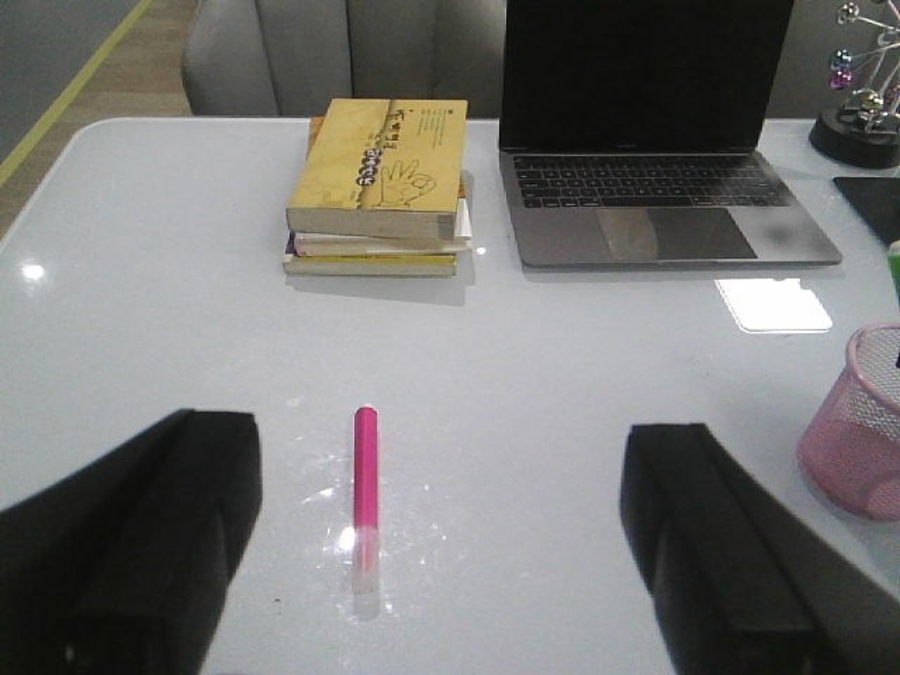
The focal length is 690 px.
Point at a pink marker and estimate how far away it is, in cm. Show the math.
Pixel: (367, 418)
Opposite edges: (366, 592), (367, 407)
Size in the image = √((367 − 366)² + (592 − 407)²) = 185 px
Actual size ≈ 12.4 cm
Depth = focal length × actual size / size in the image = 690 × 12.4 / 185 = 46.2 cm
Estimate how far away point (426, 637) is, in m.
0.39
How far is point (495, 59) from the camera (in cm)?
100.9
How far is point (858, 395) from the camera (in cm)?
41.7
